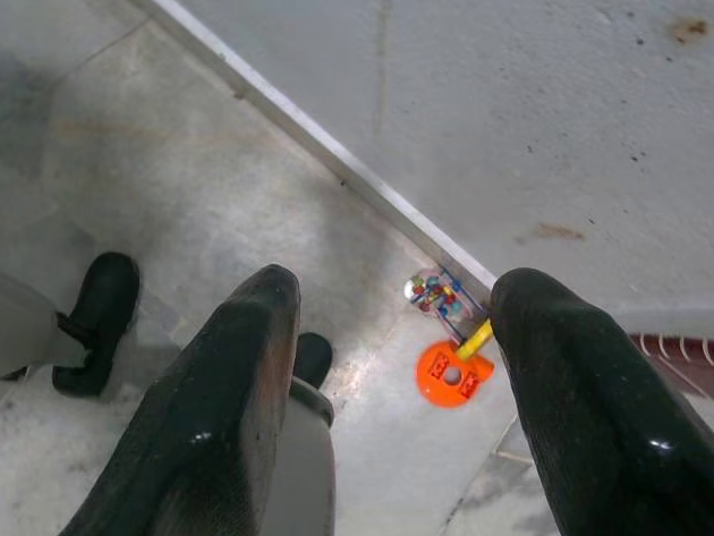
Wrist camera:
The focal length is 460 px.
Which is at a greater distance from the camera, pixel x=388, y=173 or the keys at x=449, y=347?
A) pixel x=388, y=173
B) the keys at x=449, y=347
B
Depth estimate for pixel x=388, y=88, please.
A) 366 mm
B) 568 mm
A
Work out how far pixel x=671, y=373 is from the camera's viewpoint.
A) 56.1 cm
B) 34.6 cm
B
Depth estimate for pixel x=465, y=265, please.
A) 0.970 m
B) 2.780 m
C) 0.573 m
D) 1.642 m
C
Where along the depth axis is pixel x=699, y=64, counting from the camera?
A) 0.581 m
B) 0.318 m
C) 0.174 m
C
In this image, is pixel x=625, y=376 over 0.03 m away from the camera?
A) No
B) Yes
B
